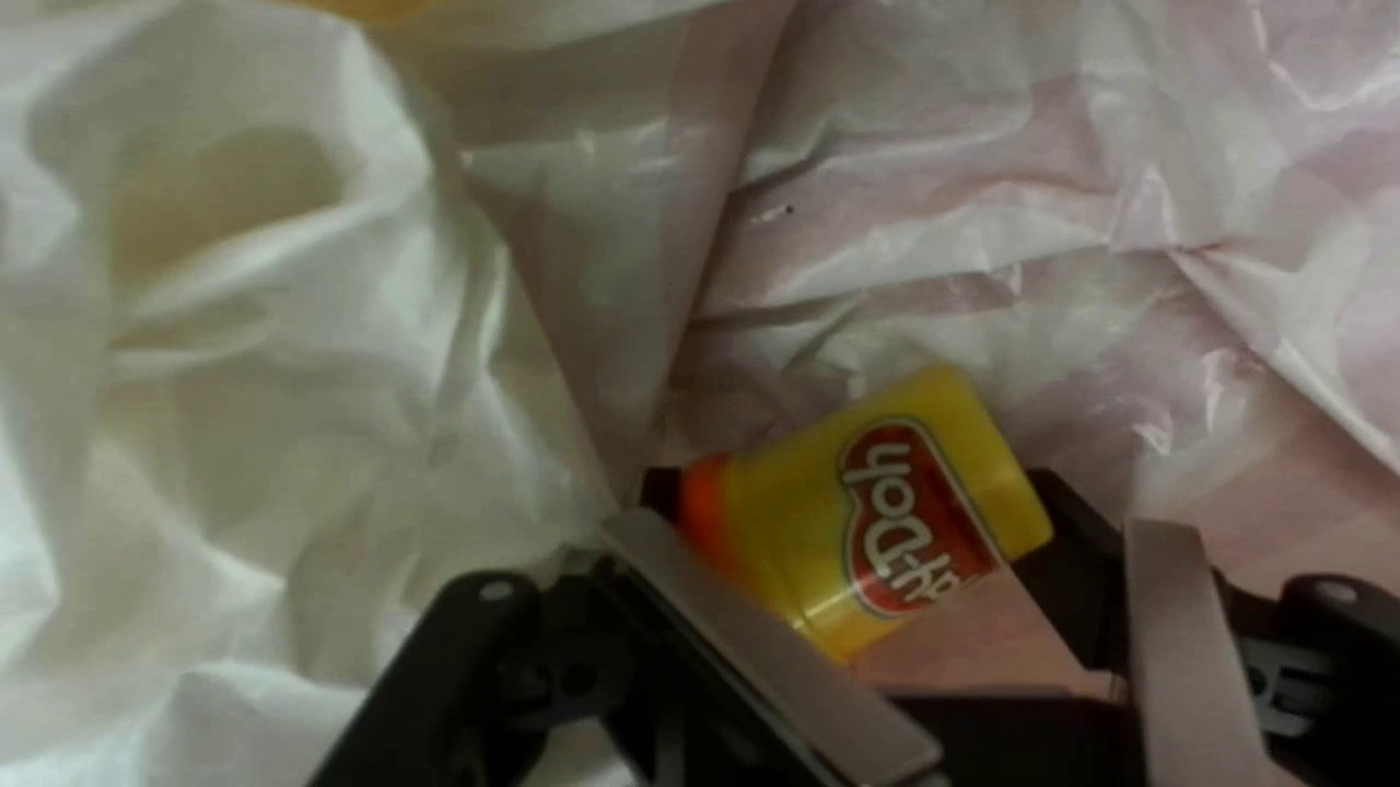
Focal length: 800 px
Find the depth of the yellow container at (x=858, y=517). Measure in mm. 138 millimeters.
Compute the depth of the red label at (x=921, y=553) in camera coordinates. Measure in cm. 13.6 centimeters.
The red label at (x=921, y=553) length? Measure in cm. 3.1 centimeters.
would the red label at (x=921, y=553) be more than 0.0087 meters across Yes.
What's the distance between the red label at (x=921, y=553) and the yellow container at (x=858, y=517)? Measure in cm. 1.2 centimeters.
